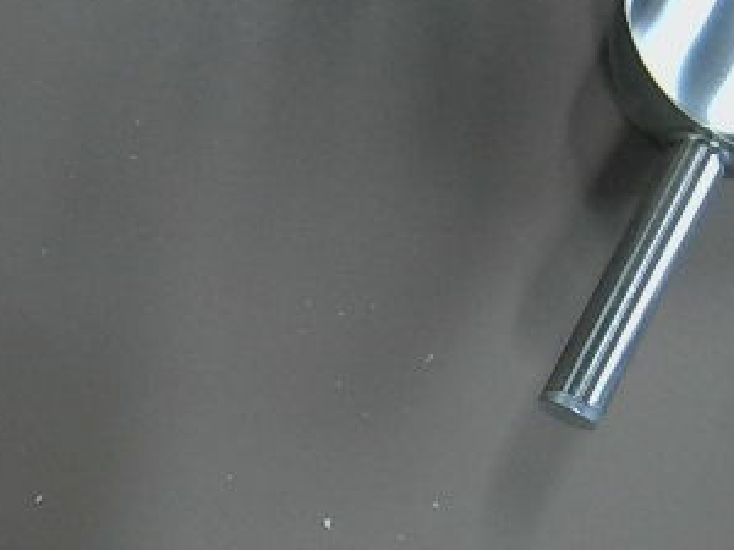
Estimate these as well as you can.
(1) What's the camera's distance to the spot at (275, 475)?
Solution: 14.8 inches
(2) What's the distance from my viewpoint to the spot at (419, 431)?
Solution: 15.1 inches
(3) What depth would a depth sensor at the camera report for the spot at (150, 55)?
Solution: 15.1 inches
